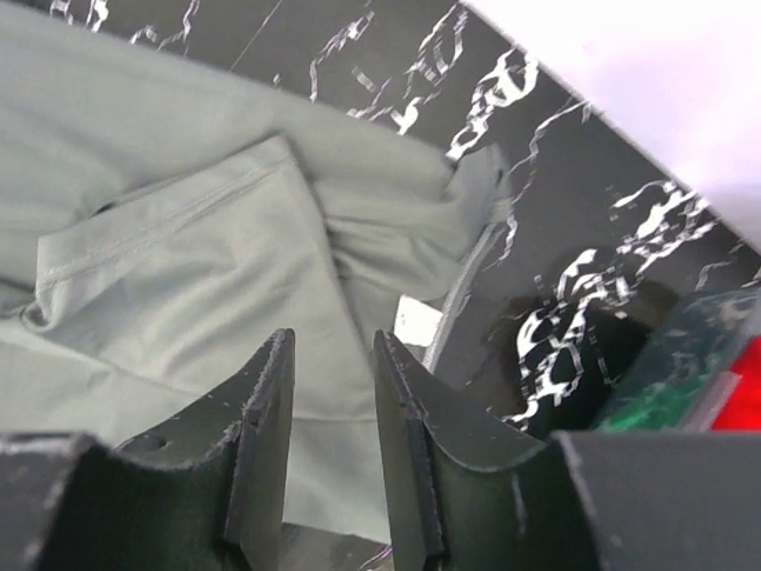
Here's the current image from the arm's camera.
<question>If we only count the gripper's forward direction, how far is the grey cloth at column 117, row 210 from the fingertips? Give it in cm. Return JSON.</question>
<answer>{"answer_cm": 11.9}</answer>
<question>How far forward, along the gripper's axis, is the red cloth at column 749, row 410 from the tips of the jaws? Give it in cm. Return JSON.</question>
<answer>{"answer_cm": 2.2}</answer>
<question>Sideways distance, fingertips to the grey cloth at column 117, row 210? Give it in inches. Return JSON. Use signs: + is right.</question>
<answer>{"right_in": -4.3}</answer>
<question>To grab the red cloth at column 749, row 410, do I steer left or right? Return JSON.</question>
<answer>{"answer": "right"}</answer>
